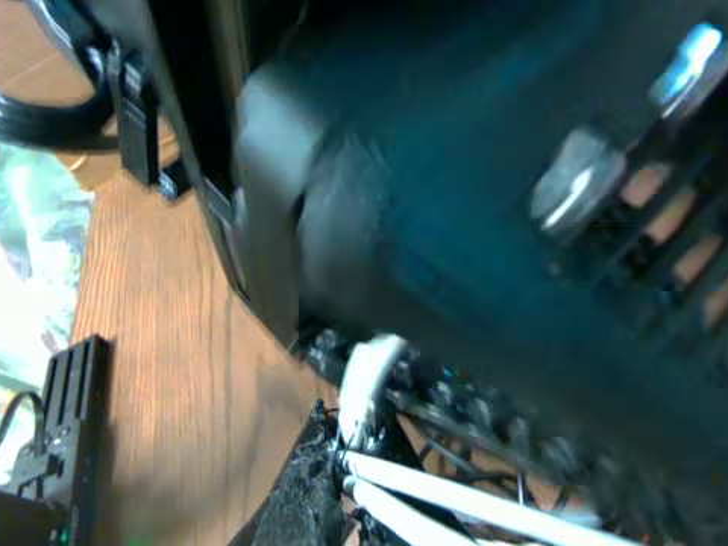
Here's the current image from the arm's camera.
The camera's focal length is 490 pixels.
In this picture, how far from the camera is point x=228, y=420, in centimetres? Return JSON.

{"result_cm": 39.6}

In this picture, how far from the camera is point x=254, y=340, in centimetres? Return JSON.

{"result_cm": 44.0}

In this picture, how far from the camera is point x=208, y=389, in centimetres? Return JSON.

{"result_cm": 42.4}

In this picture, how far from the camera is point x=76, y=454, in centimetres? Return JSON.

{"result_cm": 39.6}

In this picture, how far from the camera is point x=85, y=434, in centimetres? Return JSON.

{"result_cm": 41.6}

In this picture, how far from the camera is point x=225, y=307, in centimetres? Return JSON.

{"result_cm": 48.0}

